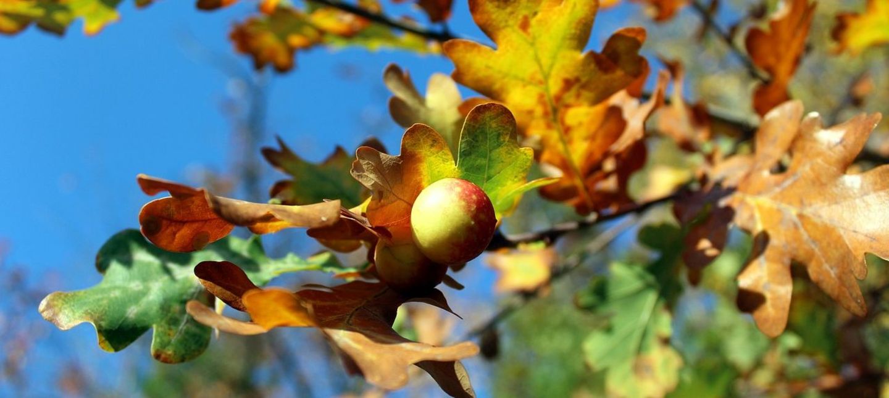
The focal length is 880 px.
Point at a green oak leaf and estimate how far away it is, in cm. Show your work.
Position in the image: (160, 290)
Edges: (45, 317), (331, 256)
Apparent size = √((331 − 45)² + (317 − 256)²) = 292 px
Real size ≈ 7.6 cm
Distance from the camera = focal length × real size ÷ apparent size = 880 × 7.6 ÷ 292 = 22.9 cm
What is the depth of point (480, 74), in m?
0.247
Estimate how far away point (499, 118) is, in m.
0.199
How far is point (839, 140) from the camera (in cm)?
23.6
